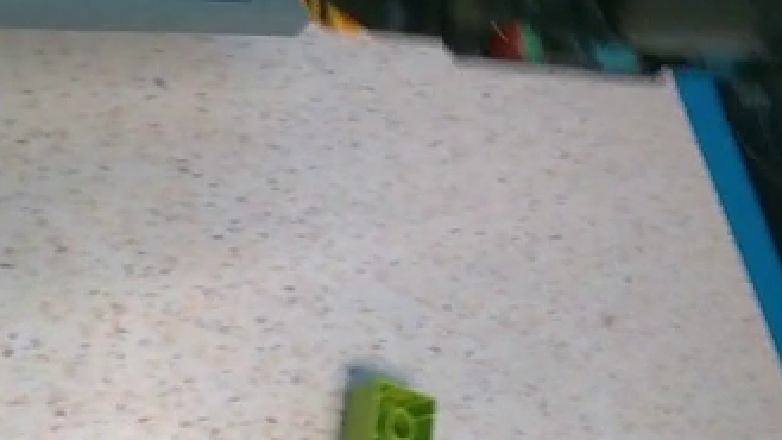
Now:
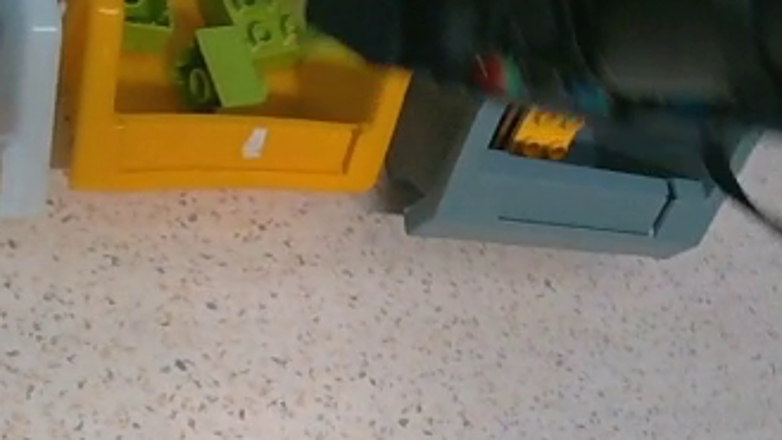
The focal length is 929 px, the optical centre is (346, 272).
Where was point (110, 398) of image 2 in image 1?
out of view
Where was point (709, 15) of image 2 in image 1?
moved
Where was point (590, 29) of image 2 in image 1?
moved
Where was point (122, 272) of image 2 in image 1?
out of view
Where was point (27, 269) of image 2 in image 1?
out of view
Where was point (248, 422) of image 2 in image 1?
out of view
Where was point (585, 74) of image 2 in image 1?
moved
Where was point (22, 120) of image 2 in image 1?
out of view
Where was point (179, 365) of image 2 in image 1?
out of view
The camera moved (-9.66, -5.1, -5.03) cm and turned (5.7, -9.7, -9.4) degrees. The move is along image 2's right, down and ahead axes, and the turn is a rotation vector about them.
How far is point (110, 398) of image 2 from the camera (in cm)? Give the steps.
In image 1: out of view, so can't triangulate
Estimated depth ≈ 32.3 cm
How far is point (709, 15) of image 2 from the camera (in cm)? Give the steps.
In image 1: it moved, so can't triangulate
Estimated depth ≈ 16.6 cm
